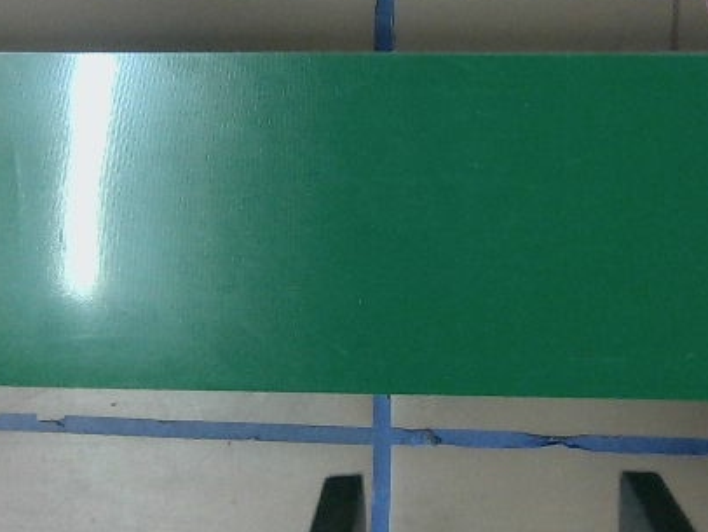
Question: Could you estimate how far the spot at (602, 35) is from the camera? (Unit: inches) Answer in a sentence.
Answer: The spot at (602, 35) sits 15.2 in from the camera.

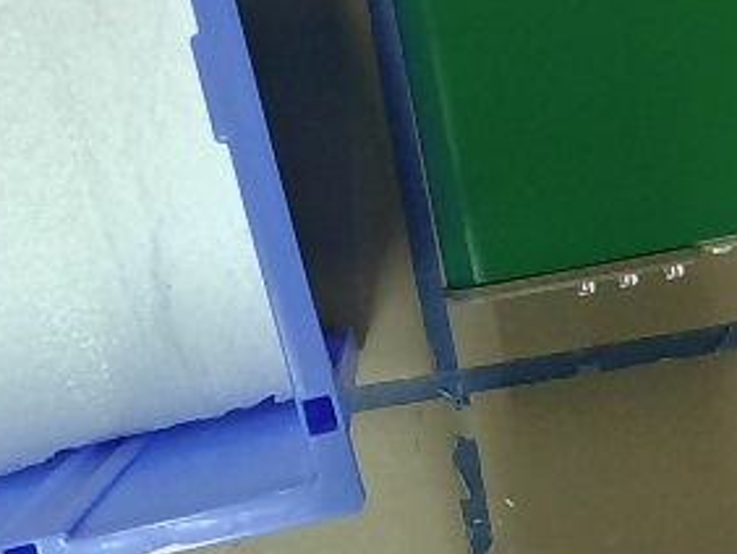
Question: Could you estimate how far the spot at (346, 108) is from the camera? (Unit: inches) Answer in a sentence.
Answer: The spot at (346, 108) sits 18.4 in from the camera.

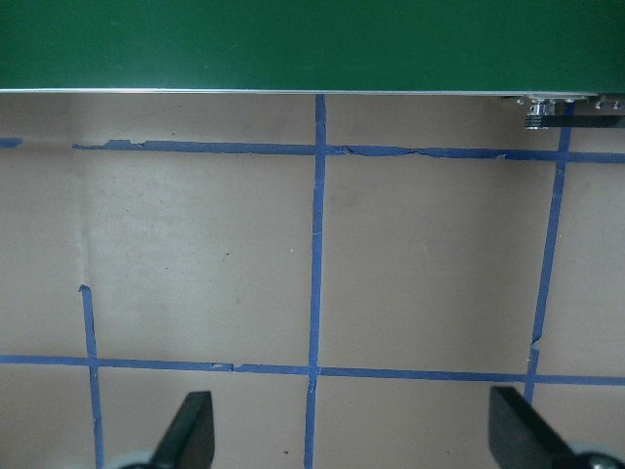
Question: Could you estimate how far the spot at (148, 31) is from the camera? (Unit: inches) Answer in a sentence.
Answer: The spot at (148, 31) sits 14.4 in from the camera.

